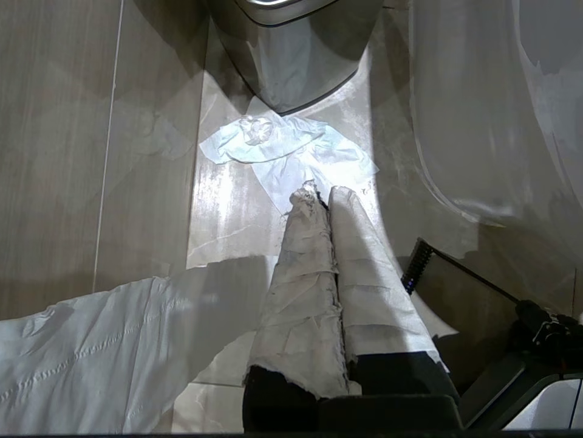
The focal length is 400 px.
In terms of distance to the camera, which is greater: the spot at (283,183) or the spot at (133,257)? spot at (283,183)
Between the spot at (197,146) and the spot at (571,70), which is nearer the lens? spot at (571,70)
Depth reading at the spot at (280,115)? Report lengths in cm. 60.7
